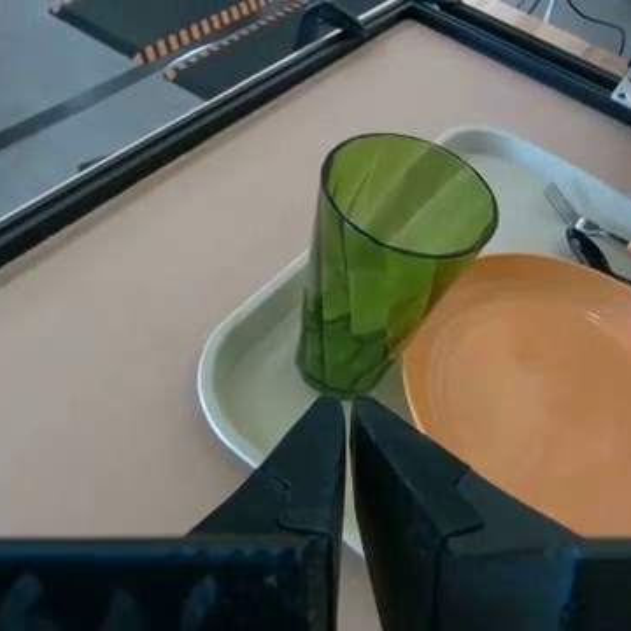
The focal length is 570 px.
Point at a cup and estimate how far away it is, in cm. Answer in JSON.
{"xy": [405, 212], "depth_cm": 34.2}
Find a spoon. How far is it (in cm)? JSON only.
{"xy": [584, 248], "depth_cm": 57.0}
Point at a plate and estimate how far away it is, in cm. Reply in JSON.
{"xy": [568, 391], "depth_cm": 43.2}
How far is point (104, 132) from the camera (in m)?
2.07
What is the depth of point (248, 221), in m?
0.50
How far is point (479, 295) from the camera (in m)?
0.47
